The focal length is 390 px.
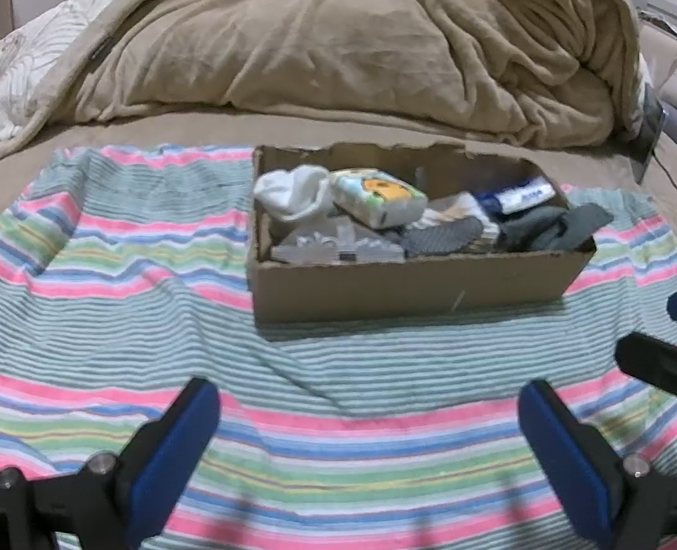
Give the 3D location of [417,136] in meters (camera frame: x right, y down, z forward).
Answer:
(0.110, -0.197, 0.515)

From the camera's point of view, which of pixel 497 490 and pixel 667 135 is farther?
pixel 667 135

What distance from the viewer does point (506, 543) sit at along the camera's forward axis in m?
0.194

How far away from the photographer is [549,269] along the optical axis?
0.255 m

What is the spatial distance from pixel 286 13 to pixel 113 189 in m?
0.327

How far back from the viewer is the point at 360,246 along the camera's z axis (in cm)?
22.5

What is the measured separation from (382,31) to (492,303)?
1.303 ft

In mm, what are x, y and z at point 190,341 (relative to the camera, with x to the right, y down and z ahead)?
(-91, 40, 222)

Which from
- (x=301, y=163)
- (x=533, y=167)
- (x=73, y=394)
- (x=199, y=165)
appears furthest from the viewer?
(x=199, y=165)

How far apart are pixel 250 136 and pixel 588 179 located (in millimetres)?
536

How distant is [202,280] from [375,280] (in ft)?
0.422

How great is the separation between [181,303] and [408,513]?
0.197 m

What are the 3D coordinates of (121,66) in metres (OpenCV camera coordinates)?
(-0.316, -0.296, 0.430)

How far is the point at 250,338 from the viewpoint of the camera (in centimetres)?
24.3

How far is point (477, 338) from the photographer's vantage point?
0.268m

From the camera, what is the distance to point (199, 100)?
49.0 centimetres

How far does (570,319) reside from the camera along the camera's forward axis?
0.946ft

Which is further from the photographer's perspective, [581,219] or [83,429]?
[581,219]

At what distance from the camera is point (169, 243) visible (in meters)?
0.310

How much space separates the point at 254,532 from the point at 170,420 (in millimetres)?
126

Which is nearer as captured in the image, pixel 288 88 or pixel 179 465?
pixel 179 465

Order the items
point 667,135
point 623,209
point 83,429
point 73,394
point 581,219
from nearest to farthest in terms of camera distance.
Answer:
1. point 83,429
2. point 73,394
3. point 581,219
4. point 623,209
5. point 667,135

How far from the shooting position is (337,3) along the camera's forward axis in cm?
44.9
